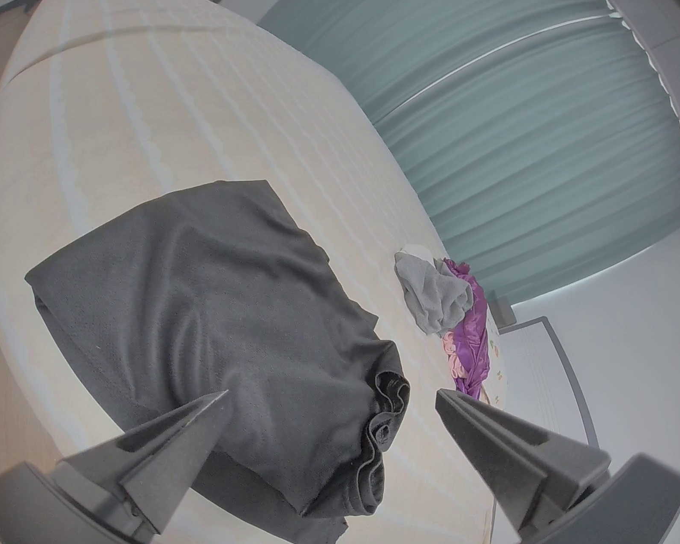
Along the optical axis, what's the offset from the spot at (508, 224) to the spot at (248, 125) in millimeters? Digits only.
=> -1040
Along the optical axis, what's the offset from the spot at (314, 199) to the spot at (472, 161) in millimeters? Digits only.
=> 949
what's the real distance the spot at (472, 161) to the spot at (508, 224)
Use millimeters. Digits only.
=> 492
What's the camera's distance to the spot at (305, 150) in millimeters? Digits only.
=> 359
